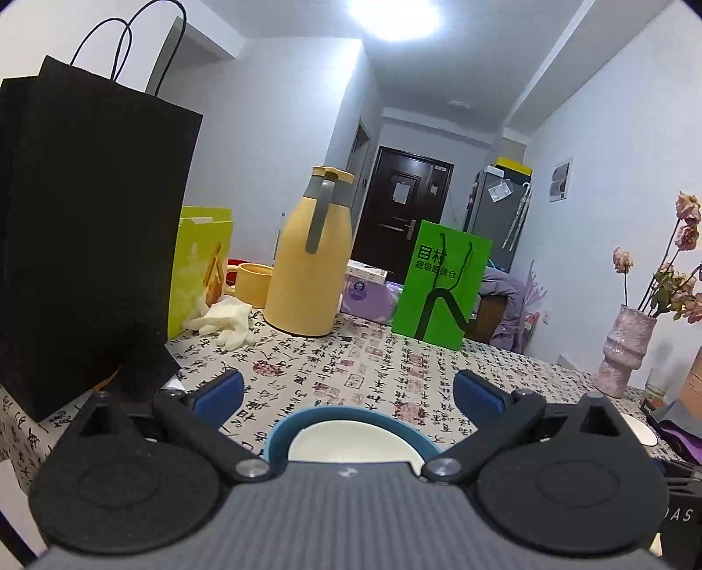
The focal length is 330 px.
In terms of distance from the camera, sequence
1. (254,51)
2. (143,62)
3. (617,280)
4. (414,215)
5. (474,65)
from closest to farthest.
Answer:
(617,280) < (143,62) < (474,65) < (254,51) < (414,215)

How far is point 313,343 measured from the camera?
60.6 cm

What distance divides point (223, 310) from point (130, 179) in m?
0.306

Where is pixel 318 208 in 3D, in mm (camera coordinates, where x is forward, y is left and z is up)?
(533, 52, 140)

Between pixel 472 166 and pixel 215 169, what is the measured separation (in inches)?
148.25

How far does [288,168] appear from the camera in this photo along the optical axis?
2.950 meters

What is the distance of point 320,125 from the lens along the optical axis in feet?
9.263

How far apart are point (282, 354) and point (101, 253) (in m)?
0.332

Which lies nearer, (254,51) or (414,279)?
(414,279)

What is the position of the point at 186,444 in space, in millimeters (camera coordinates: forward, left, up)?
(69, 41, -39)

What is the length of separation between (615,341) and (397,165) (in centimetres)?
478.3

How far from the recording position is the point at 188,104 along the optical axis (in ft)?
9.902

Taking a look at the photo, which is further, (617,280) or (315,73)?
(315,73)

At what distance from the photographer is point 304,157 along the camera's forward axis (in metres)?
2.906

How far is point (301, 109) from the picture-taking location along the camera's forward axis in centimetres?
282.1

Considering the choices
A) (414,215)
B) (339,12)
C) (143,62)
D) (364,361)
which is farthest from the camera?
(414,215)

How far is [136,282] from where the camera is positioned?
339 millimetres

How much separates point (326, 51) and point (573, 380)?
342.0cm

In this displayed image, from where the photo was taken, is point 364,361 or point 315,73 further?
point 315,73

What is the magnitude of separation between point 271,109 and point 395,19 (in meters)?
1.513

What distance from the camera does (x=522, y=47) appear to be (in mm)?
1864

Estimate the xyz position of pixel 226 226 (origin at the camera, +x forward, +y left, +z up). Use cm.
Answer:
(59.0, 23.5, 12.6)

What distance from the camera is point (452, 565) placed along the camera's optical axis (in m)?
0.035
